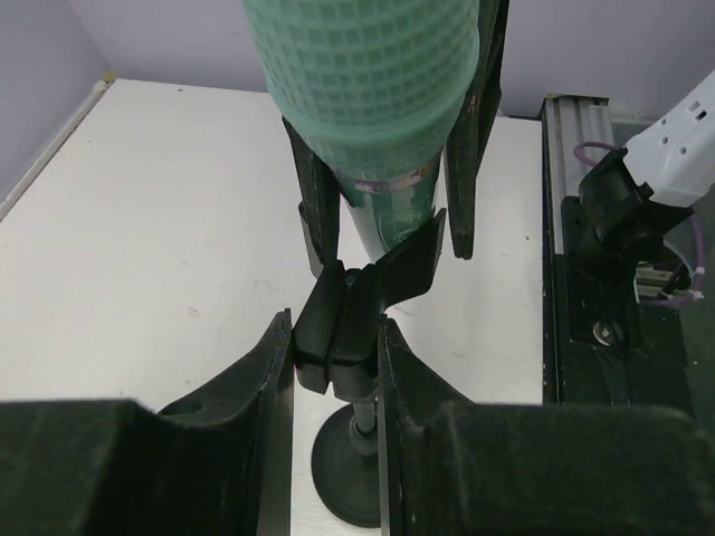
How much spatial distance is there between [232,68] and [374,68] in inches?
29.14

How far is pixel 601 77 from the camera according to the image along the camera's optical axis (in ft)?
2.045

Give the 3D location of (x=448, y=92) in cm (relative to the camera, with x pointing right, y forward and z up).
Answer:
(1.8, 9.0, 3.7)

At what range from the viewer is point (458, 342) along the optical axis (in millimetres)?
467

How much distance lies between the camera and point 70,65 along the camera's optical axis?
68.9cm

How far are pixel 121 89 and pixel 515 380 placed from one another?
751 millimetres

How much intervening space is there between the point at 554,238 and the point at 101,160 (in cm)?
63.8

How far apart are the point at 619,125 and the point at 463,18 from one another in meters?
0.685

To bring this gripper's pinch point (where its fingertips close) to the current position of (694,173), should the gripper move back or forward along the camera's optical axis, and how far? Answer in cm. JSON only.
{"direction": "forward", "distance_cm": 19.5}

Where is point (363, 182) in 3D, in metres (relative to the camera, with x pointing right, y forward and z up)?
(0.001, 0.117, 0.024)

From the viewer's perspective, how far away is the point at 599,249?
0.446m

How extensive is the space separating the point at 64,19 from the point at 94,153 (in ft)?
0.722

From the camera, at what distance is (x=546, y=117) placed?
644 mm

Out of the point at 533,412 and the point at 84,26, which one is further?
the point at 84,26

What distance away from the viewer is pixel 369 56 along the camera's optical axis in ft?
0.250

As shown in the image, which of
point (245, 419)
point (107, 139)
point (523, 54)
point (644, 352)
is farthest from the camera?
point (107, 139)

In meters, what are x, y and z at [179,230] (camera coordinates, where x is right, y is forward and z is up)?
(-0.233, 0.561, 0.055)

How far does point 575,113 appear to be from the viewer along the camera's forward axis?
64.6 cm

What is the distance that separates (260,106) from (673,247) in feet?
1.978

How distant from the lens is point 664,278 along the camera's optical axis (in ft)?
1.634

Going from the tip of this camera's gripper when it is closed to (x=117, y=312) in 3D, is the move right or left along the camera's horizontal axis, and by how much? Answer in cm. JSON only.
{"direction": "left", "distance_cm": 27.4}

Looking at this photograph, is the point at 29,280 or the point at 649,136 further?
the point at 29,280

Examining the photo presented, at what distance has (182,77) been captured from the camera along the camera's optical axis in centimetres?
75.3

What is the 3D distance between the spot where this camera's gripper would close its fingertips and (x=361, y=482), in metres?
0.291

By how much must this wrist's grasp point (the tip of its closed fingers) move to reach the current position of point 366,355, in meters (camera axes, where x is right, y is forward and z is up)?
(0.008, -0.019, -0.006)

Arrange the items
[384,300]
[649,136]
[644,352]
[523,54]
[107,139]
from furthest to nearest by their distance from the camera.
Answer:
[107,139] > [523,54] > [644,352] > [649,136] > [384,300]

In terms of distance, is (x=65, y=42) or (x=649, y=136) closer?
(x=649, y=136)
